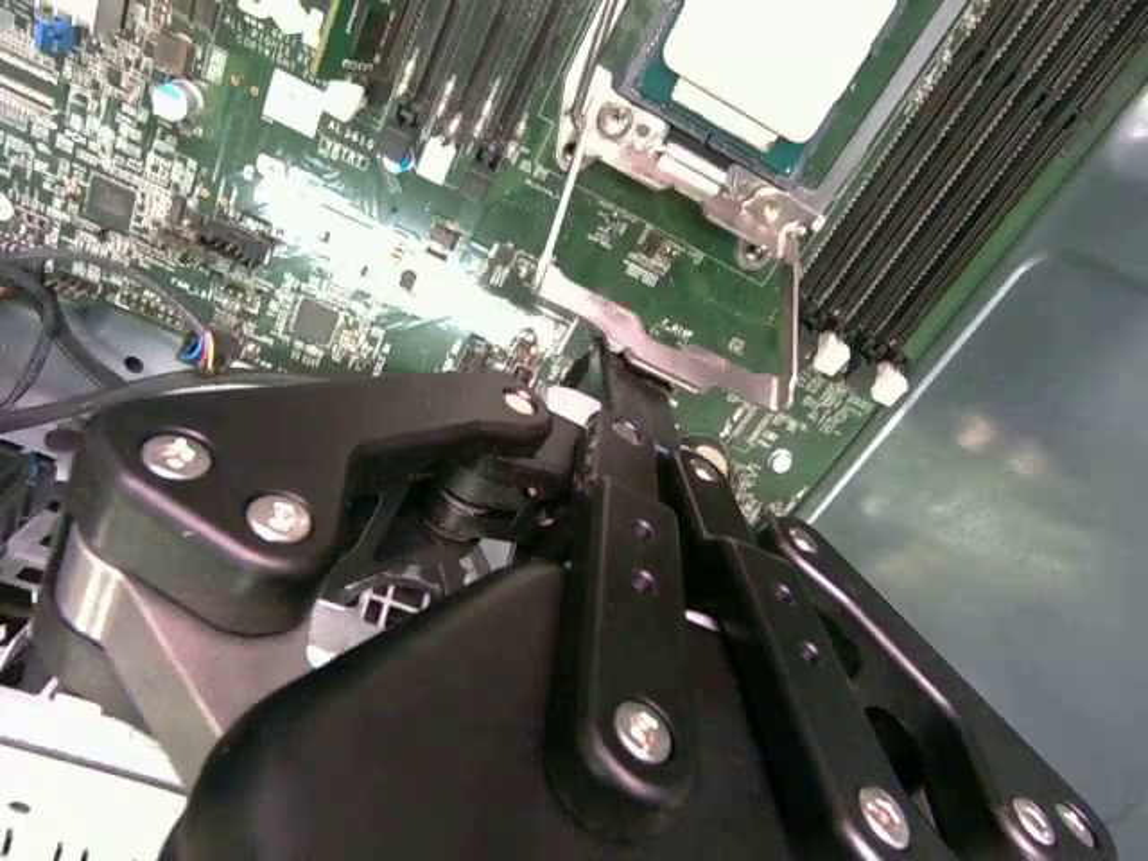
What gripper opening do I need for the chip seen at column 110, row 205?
1.2cm
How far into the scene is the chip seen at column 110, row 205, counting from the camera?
18.4cm
